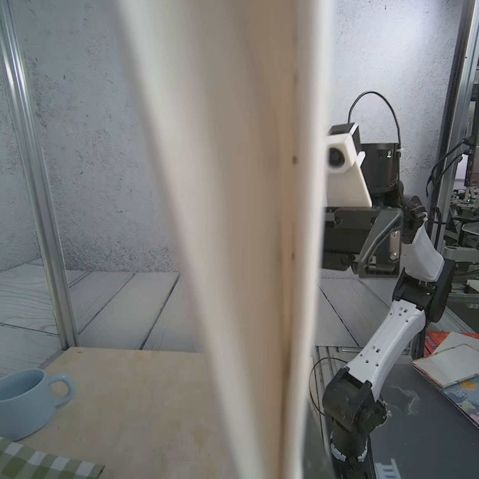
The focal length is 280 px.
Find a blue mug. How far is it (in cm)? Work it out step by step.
Position in the image: (21, 404)
Opposite edges: (14, 373), (41, 427)
Size in pixels = √((41 − 14)² + (427 − 373)²) = 60 px
Actual size ≈ 11.3 cm
Distance from the camera = focal length × actual size ÷ size in pixels = 280 × 11.3 ÷ 60 = 52.7 cm
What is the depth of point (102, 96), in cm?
65.0
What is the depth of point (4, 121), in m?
0.632
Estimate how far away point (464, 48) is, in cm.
58.8
